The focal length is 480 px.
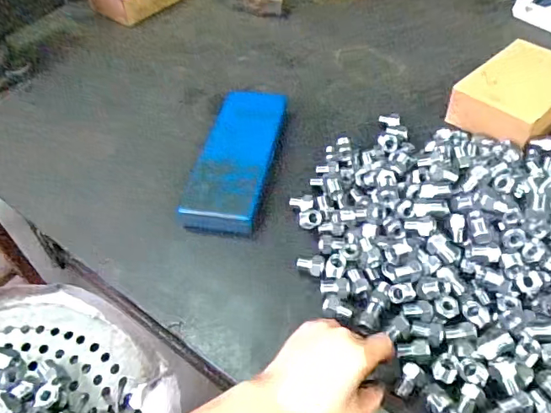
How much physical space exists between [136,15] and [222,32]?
184 millimetres

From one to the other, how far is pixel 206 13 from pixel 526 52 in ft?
1.854

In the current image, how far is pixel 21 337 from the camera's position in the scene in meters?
0.544

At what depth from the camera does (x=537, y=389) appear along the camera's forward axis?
420 mm

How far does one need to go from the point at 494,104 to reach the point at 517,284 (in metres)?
0.271

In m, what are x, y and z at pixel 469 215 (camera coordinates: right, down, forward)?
(0.195, 0.009, 0.487)

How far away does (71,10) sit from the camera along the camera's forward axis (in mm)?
873

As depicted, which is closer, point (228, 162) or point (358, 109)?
point (228, 162)

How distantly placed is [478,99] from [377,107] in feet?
0.461

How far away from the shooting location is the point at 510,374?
1.383 ft

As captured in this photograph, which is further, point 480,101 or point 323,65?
point 323,65

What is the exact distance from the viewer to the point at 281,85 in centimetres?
75.5

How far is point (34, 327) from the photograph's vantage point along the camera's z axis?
0.554 meters

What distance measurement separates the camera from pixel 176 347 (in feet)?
1.595

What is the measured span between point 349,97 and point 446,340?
1.356 ft

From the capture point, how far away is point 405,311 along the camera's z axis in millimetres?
476

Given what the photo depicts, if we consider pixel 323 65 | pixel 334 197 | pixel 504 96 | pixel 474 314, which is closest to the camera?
pixel 474 314

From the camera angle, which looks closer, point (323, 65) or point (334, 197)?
point (334, 197)

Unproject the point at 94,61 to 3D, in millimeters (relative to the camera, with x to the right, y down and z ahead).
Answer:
(-326, -262, 874)

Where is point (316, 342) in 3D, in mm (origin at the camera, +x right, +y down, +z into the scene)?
(33, 109, 388)

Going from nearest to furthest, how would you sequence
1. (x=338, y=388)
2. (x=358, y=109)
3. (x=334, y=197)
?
1. (x=338, y=388)
2. (x=334, y=197)
3. (x=358, y=109)

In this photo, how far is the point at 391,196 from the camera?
1.709ft

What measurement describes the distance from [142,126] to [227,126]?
0.448 ft
